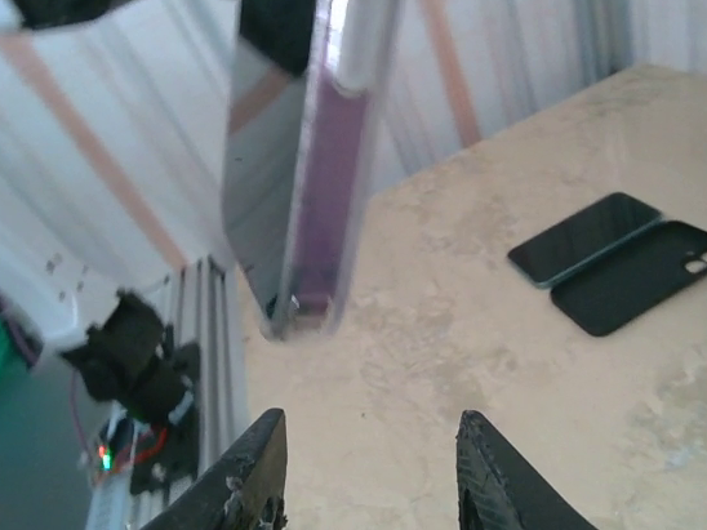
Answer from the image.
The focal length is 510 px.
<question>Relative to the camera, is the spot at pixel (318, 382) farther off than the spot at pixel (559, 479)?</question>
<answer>Yes</answer>
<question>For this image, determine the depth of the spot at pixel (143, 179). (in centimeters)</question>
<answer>The spot at pixel (143, 179) appears at a camera distance of 75.7 centimetres.</answer>
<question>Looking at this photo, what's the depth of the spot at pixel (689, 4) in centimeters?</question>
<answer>The camera sees the spot at pixel (689, 4) at a depth of 63.9 centimetres.</answer>
